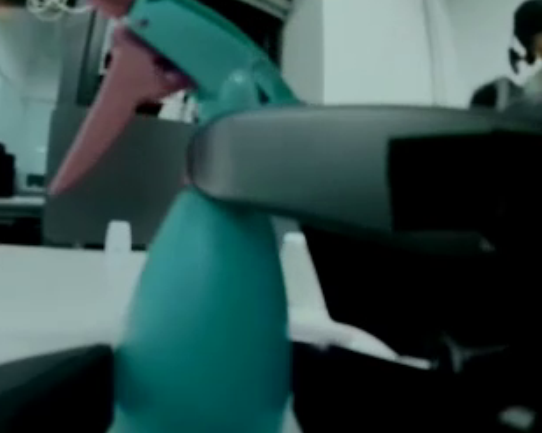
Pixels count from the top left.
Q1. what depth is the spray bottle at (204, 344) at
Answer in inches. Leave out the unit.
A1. 3.6

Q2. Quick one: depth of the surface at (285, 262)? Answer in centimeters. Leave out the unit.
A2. 33.2

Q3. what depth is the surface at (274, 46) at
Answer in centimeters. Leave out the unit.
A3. 105.0

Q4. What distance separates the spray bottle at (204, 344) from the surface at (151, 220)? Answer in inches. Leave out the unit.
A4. 15.4

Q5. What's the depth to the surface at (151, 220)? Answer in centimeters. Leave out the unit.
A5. 43.3

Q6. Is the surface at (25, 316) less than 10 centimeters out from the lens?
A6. no

